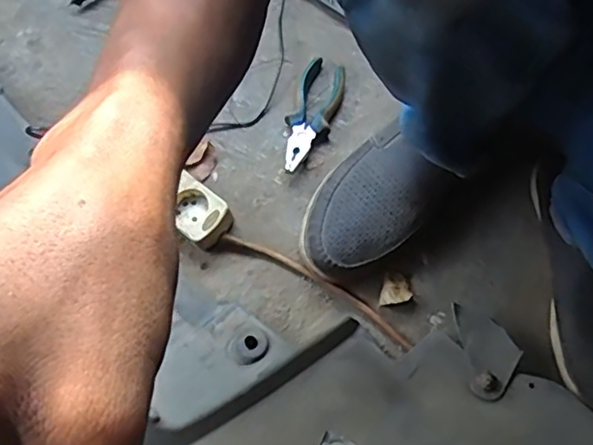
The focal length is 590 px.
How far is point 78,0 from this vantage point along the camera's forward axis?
74.4 cm

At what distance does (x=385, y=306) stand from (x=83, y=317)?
0.508 meters

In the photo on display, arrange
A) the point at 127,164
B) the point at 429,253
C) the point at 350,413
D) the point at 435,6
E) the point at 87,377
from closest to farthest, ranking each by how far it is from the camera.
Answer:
the point at 87,377
the point at 127,164
the point at 435,6
the point at 350,413
the point at 429,253

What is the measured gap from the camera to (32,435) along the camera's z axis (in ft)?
0.442

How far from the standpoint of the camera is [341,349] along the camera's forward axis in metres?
0.619

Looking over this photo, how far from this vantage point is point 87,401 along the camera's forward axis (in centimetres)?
13.6

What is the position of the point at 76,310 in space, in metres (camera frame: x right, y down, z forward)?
(-0.053, 0.021, 0.143)

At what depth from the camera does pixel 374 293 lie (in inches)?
24.94

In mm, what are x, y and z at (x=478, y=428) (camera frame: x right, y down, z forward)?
(175, 199, 562)

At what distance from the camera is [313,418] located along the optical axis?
1.923 feet

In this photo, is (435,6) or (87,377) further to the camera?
(435,6)

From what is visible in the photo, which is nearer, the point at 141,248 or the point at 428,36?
the point at 141,248

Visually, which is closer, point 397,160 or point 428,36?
point 428,36

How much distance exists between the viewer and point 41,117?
0.716 meters

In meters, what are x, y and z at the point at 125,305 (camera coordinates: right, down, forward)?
(-0.043, 0.021, 0.149)

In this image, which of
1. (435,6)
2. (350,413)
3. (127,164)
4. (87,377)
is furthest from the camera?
(350,413)

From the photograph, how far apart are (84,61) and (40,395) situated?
69.2cm

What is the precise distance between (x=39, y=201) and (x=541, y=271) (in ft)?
1.935

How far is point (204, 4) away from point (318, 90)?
0.438 m

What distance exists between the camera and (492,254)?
638 mm

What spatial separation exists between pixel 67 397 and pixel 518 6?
23.0cm

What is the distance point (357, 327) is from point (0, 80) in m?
0.511

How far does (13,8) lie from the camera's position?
0.761m
